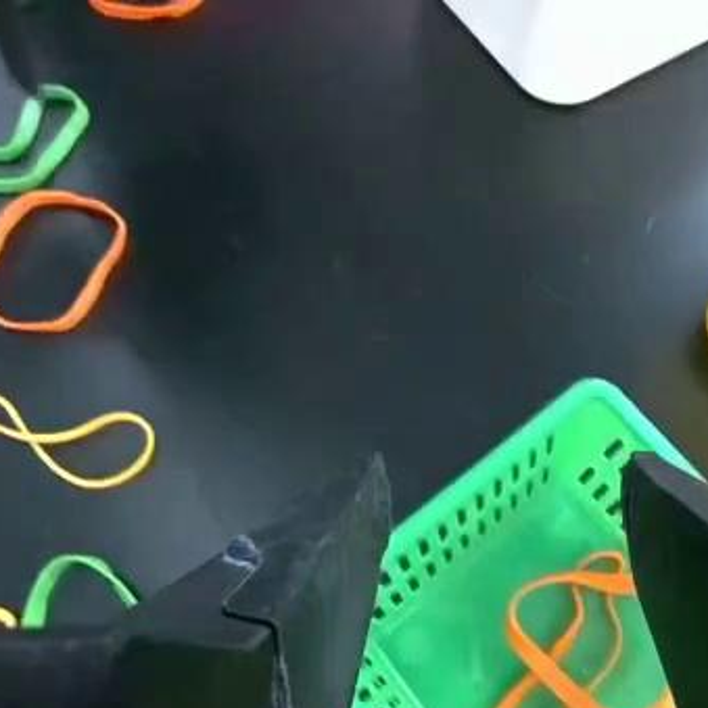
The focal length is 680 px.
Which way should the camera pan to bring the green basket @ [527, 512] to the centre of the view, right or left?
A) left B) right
B)
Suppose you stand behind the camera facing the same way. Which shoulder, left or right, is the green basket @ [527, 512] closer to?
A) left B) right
B)
